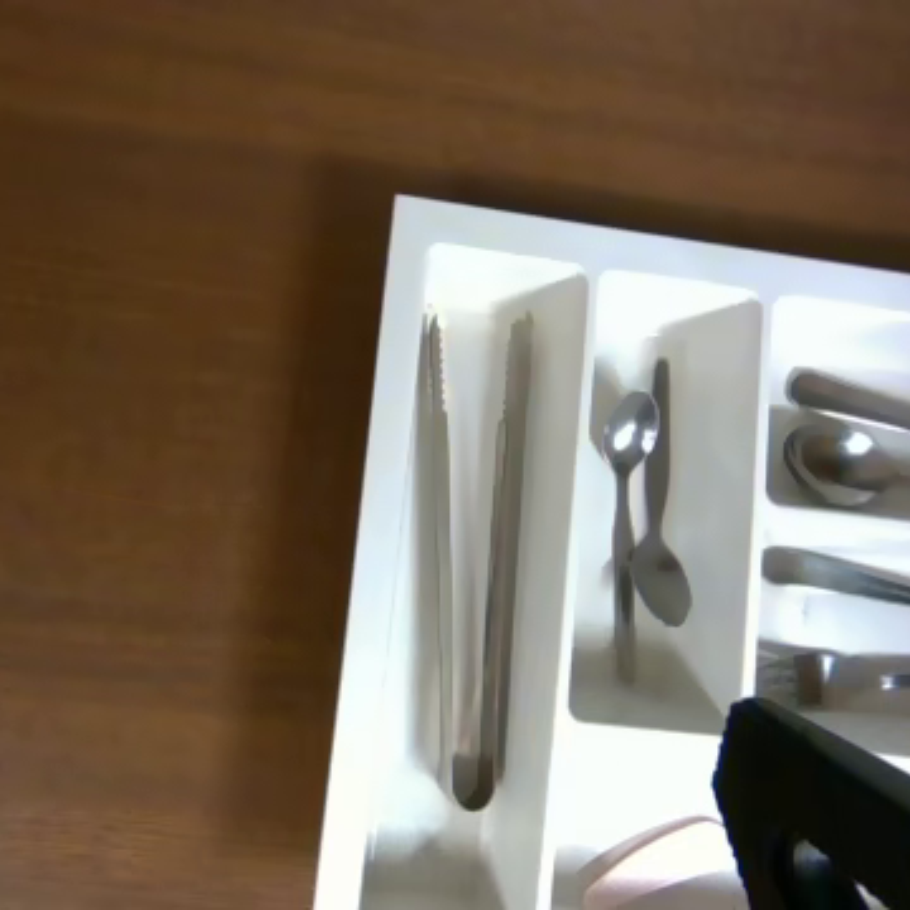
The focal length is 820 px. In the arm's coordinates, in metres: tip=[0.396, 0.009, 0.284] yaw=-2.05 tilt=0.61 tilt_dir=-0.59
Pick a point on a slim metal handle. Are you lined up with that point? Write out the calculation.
Slim metal handle: at (820, 393)
Where the gripper would land if lowered vertically: (283, 621)
Gap right in the image ≈ 0.272 m
Gap up in the image ≈ 0.116 m
Image right, in the arm's axes = (cos(yaw), sin(yaw)) = (cos(-2.05), sin(-2.05)) = (-0.461, -0.887)
Image up, in the arm's axes = (-sin(yaw), cos(yaw)) = (0.887, -0.461)
Move = gap right · image right + gap up · image up = 0.272 · (-0.461, -0.887) + 0.116 · (0.887, -0.461) = (-0.022, -0.295) m
New position = tip + move = (0.396, 0.009) + (-0.022, -0.295) = (0.374, -0.286) m
Length of the move = √((-0.022)² + (-0.295)²) = 0.296 m
Lined up (within 0.02 m)? 0.296 ≥ 0.02, so no
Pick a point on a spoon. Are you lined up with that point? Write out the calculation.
Spoon: at (633, 420)
Where the gripper would land if lowered vertically: (283, 621)
Gap right in the image ≈ 0.168 m
Gap up in the image ≈ 0.097 m
Image right, in the arm's axes = (cos(yaw), sin(yaw)) = (cos(-2.05), sin(-2.05)) = (-0.461, -0.887)
Image up, in the arm's axes = (-sin(yaw), cos(yaw)) = (0.887, -0.461)
Move = gap right · image right + gap up · image up = 0.168 · (-0.461, -0.887) + 0.097 · (0.887, -0.461) = (0.009, -0.194) m
New position = tip + move = (0.396, 0.009) + (0.009, -0.194) = (0.405, -0.185) m
Length of the move = √(0.009² + (-0.194)²) = 0.194 m
Lined up (within 0.02 m)? 0.194 ≥ 0.02, so no
